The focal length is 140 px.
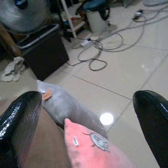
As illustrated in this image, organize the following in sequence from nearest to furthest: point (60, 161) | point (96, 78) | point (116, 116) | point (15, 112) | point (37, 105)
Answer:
point (15, 112), point (37, 105), point (60, 161), point (116, 116), point (96, 78)

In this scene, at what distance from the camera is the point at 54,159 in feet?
1.22

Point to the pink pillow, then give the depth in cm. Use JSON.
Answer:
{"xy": [93, 147], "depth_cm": 38.8}

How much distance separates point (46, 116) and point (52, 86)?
0.15 meters

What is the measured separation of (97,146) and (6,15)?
3.530ft

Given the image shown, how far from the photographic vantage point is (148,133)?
8.8 cm

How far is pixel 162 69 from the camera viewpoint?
3.154 feet

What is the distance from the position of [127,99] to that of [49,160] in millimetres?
633

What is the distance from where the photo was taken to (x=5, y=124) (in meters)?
0.06

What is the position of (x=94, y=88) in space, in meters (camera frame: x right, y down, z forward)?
(0.071, 0.033, 1.014)

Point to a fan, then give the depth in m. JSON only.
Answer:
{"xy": [17, 12], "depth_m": 1.028}

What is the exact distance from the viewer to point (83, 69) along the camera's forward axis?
121.6 centimetres

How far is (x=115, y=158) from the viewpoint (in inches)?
16.61

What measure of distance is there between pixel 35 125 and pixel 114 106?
816mm

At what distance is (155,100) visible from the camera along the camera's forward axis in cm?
8.1

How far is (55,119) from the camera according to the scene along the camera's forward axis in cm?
50.1

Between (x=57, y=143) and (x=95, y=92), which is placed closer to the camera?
(x=57, y=143)

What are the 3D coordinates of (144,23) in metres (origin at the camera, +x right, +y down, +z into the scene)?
(0.606, -0.613, 1.463)

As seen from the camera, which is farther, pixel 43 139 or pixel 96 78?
pixel 96 78
